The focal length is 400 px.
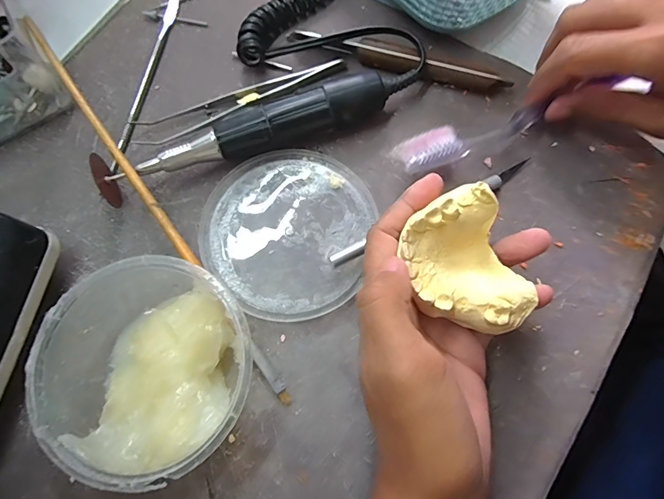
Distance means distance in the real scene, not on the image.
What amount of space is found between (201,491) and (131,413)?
54 mm

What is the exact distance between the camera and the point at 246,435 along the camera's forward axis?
0.21 meters

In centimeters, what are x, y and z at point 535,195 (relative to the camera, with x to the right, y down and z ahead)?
(12.5, -3.3, 25.1)

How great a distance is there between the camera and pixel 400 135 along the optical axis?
26.3cm

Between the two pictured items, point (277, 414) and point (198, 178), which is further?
point (198, 178)

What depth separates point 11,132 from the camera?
0.862ft

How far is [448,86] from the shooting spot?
27.3 centimetres

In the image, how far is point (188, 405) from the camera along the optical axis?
0.19 meters

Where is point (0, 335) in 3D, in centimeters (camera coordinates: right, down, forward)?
(-16.3, 4.2, 19.4)

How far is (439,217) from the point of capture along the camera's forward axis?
0.632 ft

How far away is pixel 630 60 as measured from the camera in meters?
0.20

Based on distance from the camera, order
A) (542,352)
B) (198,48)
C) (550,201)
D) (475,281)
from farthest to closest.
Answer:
1. (198,48)
2. (550,201)
3. (542,352)
4. (475,281)

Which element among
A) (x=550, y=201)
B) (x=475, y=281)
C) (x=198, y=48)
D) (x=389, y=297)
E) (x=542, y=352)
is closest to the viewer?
(x=389, y=297)

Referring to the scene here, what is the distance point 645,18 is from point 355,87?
0.14 meters

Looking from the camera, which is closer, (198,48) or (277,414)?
(277,414)

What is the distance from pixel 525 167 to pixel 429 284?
0.12 m

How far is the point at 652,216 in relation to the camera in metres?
0.25

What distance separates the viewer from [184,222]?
9.69 inches

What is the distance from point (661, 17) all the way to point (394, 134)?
0.14 m

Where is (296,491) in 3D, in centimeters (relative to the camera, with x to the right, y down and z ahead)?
(-1.8, 12.3, 20.2)

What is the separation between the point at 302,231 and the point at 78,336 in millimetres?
139

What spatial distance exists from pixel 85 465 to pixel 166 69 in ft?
0.81

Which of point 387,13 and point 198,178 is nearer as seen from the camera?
point 198,178
